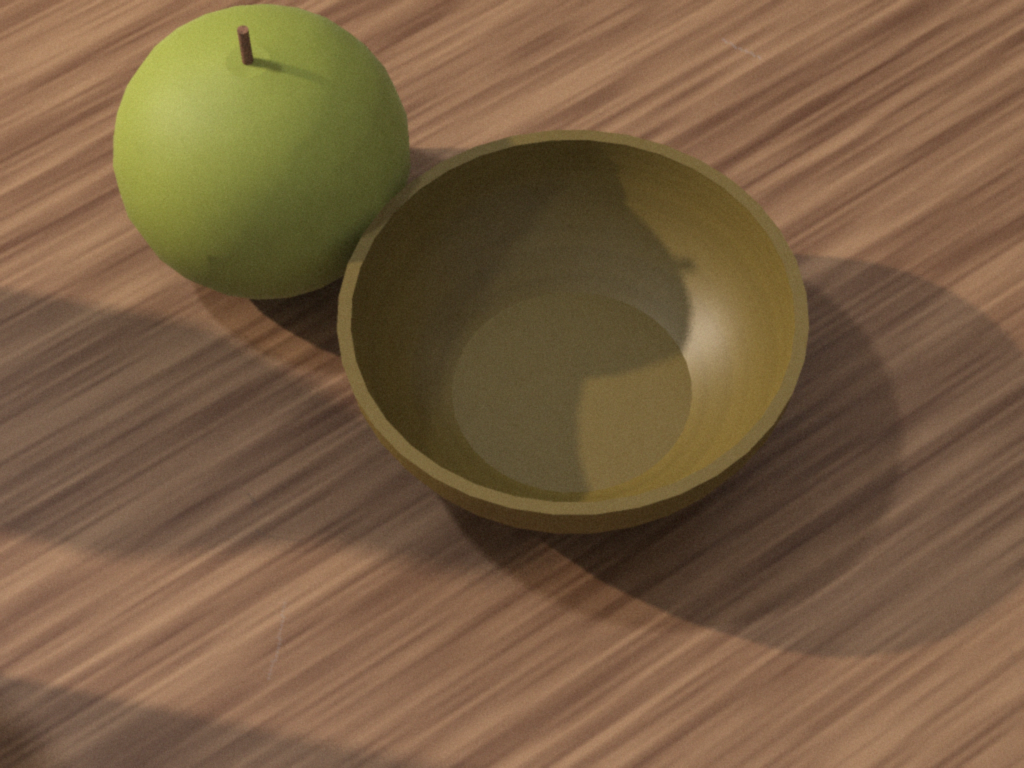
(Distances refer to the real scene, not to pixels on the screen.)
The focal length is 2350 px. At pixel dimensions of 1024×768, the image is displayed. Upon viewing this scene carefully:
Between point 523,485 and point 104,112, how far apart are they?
0.155 metres

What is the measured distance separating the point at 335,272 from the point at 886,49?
0.529ft

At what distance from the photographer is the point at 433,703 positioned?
19.65 inches

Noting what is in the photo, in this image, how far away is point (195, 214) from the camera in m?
0.516

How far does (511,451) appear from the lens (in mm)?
529

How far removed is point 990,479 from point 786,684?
7.0 centimetres

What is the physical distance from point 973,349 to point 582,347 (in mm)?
91

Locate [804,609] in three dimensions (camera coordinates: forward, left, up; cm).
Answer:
(51.0, -6.3, -4.9)

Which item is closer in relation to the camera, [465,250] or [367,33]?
[465,250]

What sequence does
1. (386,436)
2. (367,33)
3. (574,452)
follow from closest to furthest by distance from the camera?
(386,436), (574,452), (367,33)

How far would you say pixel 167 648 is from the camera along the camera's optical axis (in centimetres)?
50.7

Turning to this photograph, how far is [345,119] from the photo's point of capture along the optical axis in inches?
20.36

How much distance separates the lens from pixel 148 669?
1.656 feet

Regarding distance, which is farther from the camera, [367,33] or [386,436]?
[367,33]

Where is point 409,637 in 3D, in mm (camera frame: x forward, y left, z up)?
(508, 22, -55)

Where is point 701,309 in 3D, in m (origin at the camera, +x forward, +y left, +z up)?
(0.543, -0.044, 0.017)

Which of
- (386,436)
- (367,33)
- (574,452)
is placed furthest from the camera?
(367,33)

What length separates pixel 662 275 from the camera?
54.9cm

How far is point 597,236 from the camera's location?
552mm

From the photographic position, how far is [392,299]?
53.5cm

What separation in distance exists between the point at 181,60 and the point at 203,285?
53mm

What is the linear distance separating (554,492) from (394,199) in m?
0.075
